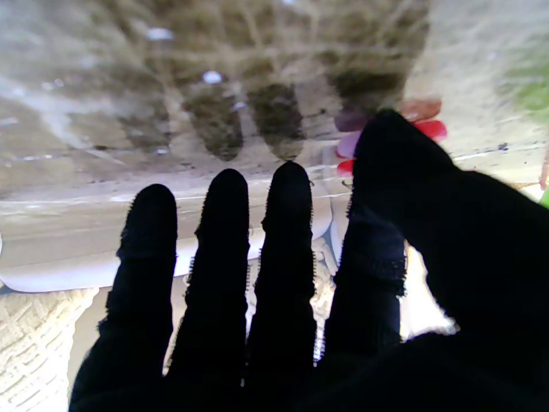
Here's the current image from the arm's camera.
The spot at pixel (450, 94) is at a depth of 7.8 centimeters.
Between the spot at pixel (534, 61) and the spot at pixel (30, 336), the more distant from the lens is the spot at pixel (30, 336).
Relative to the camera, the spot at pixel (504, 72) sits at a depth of 6.9 centimeters.
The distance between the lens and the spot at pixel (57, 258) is 45.6 centimeters.
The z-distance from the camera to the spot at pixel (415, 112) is 8.6 centimeters.
